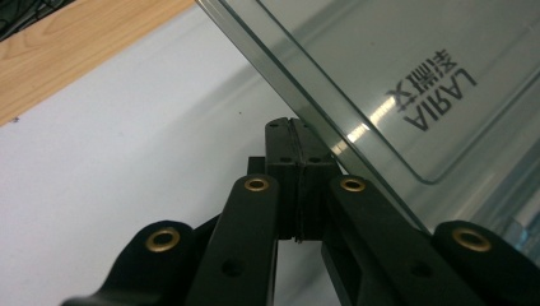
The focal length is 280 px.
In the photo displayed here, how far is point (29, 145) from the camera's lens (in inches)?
5.02

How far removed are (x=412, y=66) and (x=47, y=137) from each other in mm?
167

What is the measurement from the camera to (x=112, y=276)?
51 mm

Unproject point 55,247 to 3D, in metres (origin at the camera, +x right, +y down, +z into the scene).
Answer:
(-0.083, 0.037, 0.106)

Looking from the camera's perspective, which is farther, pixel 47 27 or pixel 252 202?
pixel 47 27

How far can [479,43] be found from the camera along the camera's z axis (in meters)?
0.12

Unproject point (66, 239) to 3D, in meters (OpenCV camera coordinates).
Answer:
(-0.079, 0.034, 0.107)

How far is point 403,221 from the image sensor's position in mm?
64

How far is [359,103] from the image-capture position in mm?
106

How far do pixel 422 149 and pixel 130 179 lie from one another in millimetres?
115

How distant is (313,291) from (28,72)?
214 millimetres

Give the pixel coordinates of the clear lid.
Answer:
[408,77]

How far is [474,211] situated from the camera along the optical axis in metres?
0.09

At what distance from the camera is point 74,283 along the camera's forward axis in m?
0.10

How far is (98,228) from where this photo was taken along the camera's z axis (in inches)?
4.25

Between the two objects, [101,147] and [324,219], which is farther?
[101,147]

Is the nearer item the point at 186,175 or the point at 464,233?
the point at 464,233

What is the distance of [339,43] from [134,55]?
105 mm
